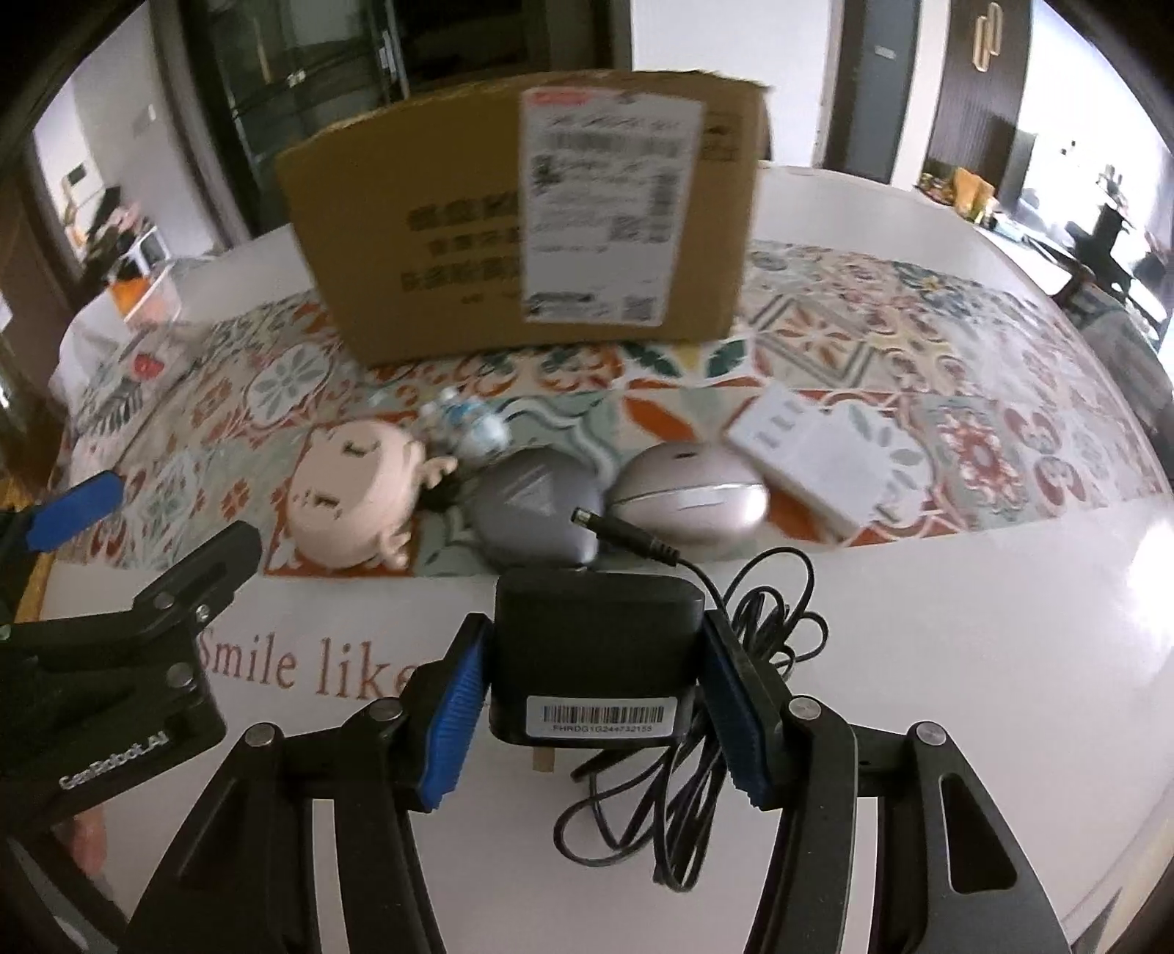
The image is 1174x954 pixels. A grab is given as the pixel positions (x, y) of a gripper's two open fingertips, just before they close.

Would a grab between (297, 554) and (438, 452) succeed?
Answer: Yes

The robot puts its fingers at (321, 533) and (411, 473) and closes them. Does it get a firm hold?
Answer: No

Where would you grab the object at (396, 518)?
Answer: [[304, 569], [431, 449]]

